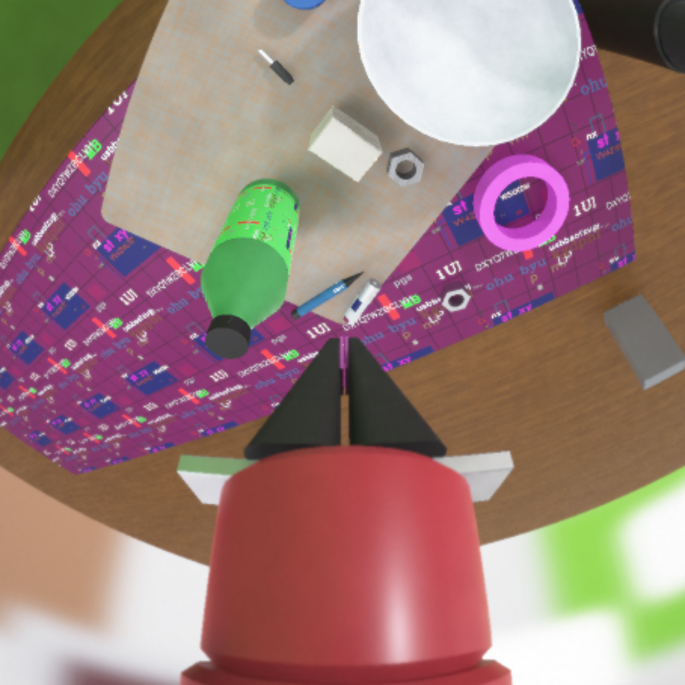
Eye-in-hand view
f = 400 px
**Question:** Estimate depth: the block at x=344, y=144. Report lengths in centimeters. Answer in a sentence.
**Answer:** The block at x=344, y=144 sits 29.8 cm from the camera.

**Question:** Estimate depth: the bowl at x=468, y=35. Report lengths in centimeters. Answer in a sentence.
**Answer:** The bowl at x=468, y=35 sits 26.2 cm from the camera.

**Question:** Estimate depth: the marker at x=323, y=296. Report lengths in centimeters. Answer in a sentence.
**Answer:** The marker at x=323, y=296 sits 47.0 cm from the camera.

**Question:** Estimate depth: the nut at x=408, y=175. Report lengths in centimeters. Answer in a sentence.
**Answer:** The nut at x=408, y=175 sits 36.2 cm from the camera.

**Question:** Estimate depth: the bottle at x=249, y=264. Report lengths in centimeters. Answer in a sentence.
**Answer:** The bottle at x=249, y=264 sits 27.4 cm from the camera.

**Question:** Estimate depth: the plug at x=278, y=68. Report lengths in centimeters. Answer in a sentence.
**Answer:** The plug at x=278, y=68 sits 28.4 cm from the camera.

